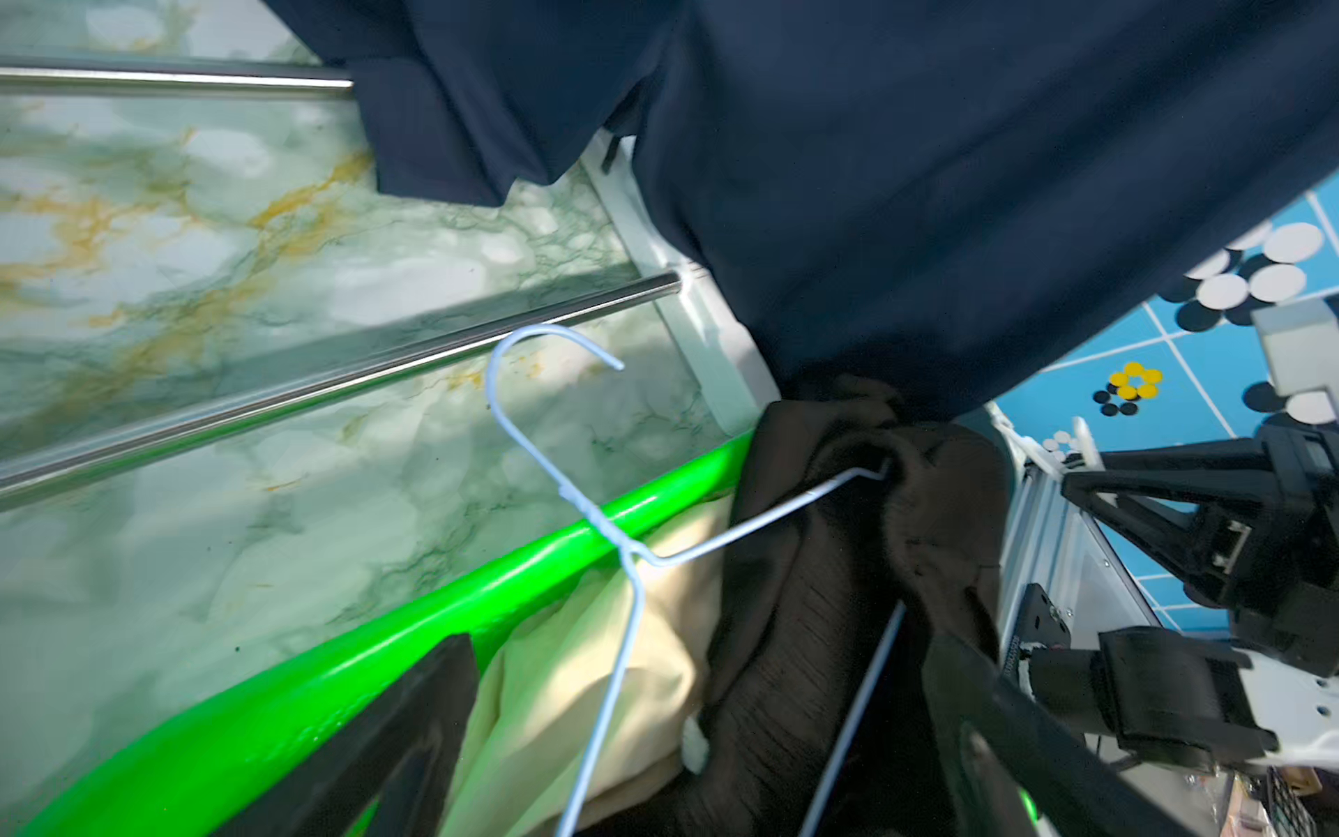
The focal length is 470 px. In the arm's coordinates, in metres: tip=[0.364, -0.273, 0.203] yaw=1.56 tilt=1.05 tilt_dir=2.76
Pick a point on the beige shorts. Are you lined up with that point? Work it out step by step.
Beige shorts: at (579, 674)
Spot straight below the gripper: (509, 653)
Offset right in the image ≈ 0.017 m
Offset up in the image ≈ -0.007 m
Image right, in the arm's axes = (cos(yaw), sin(yaw)) = (cos(1.56), sin(1.56)) = (0.011, 1.000)
Image up, in the arm's axes = (-sin(yaw), cos(yaw)) = (-1.000, 0.011)
Move = offset right × image right + offset up × image up = 0.017 × (0.011, 1.000) + (-0.007) × (-1.000, 0.011) = (0.007, 0.017) m
Target = tip + move = (0.364, -0.273) + (0.007, 0.017) = (0.371, -0.256) m
Distance to move = √(0.007² + 0.017²) = 0.018 m
Lined up (within 0.02 m)? 0.018 < 0.02, so yes
